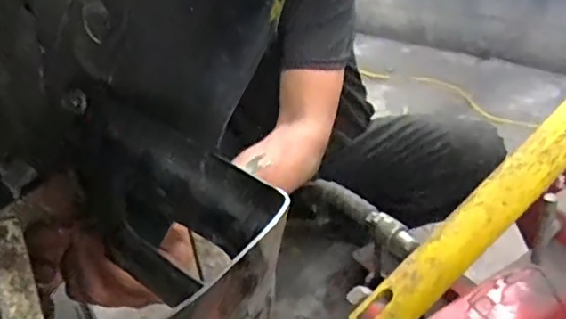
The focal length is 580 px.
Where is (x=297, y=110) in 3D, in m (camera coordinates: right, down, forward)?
(0.017, -0.059, 0.696)

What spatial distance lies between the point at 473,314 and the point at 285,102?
400 millimetres

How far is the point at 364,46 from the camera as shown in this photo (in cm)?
197.9

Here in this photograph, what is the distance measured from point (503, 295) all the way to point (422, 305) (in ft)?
0.845

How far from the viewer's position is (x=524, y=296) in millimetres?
837

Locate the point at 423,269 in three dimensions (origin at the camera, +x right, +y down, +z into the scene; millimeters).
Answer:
(157, 124, 649)

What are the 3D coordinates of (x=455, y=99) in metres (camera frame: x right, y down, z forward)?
(0.497, -0.172, 1.702)

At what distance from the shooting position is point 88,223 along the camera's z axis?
370 millimetres

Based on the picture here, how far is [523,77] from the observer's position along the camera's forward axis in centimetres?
168.1

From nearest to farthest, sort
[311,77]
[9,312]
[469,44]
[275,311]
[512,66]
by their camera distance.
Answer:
1. [9,312]
2. [311,77]
3. [275,311]
4. [512,66]
5. [469,44]

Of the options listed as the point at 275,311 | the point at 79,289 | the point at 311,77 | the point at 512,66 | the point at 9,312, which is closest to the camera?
the point at 9,312

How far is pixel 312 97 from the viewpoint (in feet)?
2.283

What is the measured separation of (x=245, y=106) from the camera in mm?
866

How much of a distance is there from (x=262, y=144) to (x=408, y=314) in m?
0.248

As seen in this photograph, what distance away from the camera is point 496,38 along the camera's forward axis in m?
1.833

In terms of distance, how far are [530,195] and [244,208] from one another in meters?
0.507

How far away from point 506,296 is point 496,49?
1206 millimetres

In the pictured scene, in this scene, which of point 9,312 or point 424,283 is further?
point 424,283

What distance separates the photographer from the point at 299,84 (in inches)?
27.54

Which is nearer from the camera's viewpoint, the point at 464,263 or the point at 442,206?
the point at 464,263

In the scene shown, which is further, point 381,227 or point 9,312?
point 381,227

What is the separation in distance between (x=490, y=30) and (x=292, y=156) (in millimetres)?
1429

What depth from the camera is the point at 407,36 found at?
195.7 centimetres
